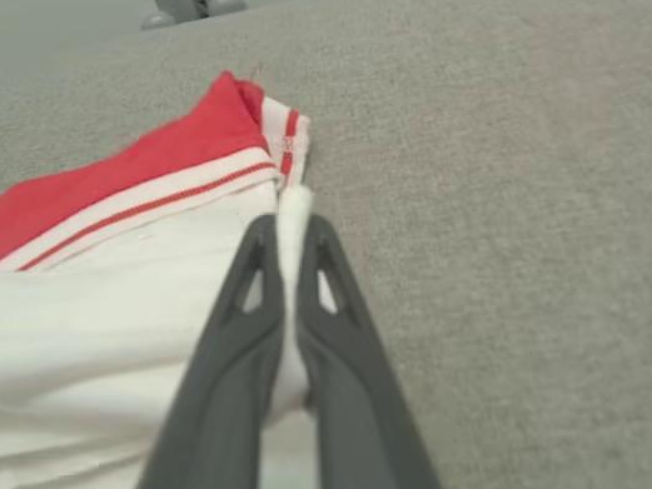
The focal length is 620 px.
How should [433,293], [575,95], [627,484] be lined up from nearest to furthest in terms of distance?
[627,484] < [433,293] < [575,95]

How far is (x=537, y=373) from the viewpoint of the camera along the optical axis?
0.137m

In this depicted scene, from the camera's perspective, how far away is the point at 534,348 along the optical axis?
0.140 meters

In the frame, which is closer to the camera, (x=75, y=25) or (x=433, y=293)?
(x=433, y=293)

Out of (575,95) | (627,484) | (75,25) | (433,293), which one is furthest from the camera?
(75,25)

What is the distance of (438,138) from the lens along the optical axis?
0.637 feet

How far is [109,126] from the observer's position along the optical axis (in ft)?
0.773

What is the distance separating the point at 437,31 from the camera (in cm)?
24.4

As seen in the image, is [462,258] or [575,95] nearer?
[462,258]

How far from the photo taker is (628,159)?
17.4cm

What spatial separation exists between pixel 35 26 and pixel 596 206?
1.972 feet

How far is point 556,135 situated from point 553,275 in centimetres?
5.5

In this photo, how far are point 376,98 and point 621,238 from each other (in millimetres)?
96

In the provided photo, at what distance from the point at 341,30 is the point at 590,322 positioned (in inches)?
6.82

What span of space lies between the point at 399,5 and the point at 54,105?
0.163 m

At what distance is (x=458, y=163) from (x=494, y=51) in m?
0.066

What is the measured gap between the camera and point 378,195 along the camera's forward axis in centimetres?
18.0

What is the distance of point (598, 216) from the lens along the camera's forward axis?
162mm

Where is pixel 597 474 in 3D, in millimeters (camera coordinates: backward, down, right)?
(-122, 44, 52)

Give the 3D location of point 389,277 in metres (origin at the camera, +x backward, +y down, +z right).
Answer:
(-0.160, 0.008, 0.016)

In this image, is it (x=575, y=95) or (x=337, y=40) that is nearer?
(x=575, y=95)

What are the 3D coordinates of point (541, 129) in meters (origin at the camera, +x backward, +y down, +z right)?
(-0.189, -0.036, 0.066)

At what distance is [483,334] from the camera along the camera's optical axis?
0.145 metres
